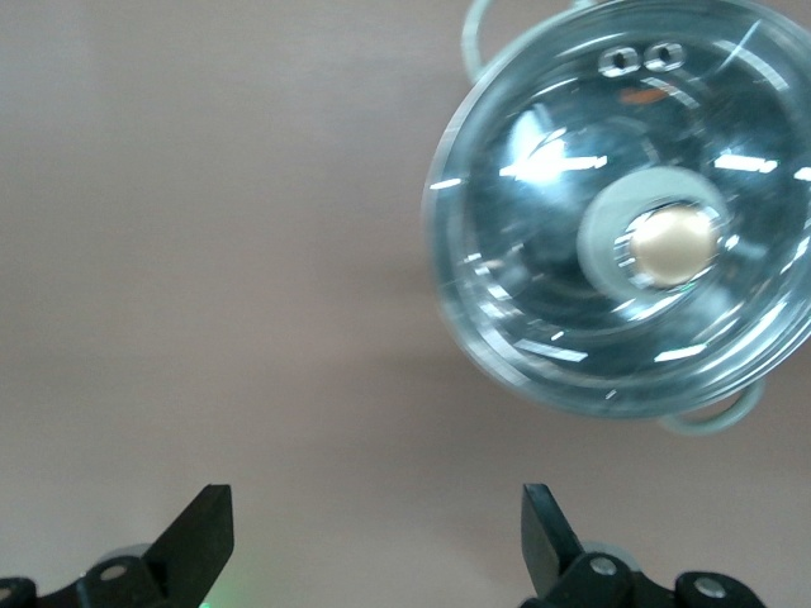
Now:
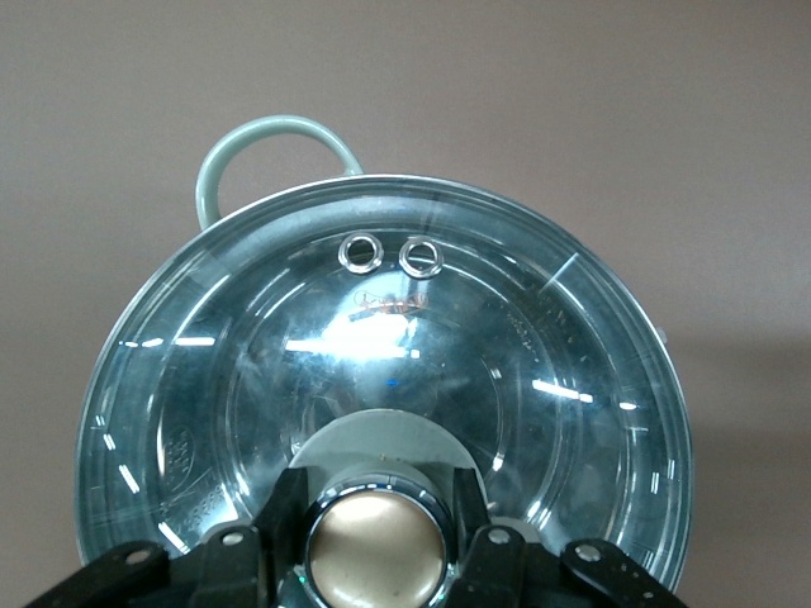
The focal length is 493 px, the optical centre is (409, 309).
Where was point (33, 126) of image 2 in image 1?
[254, 23]
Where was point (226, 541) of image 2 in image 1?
on the gripper
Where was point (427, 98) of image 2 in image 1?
out of view
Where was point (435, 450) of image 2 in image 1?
[690, 188]
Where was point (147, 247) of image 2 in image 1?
[362, 111]
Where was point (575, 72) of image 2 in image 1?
out of view
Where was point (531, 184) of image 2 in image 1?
out of view
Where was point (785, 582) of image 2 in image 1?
out of view
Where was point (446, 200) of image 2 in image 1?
[677, 5]
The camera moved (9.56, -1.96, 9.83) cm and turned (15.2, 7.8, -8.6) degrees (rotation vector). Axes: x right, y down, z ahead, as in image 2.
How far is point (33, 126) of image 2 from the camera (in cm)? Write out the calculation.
In image 1: (254, 23)
Lens distortion: small
Without the rotation = (254, 23) rotated by (-15.2, -7.8, 8.6) degrees = (232, 146)
Disparity in x = 232 - 33 = 199 px
Pixels from centre = 232 - 409 = -177 px
Depth = (focal length * move right - pixels from centre * move ahead) / disparity = (493 * 9.56 - (-177) * 9.83) / 199 = (4713.08 - (-1739.91)) / 199 = 6452.99 / 199 = 32.4 cm
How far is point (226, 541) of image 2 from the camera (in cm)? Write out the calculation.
In image 1: it moves with the camera, so can't triangulate
Depth by eye ≈ 11.4 cm
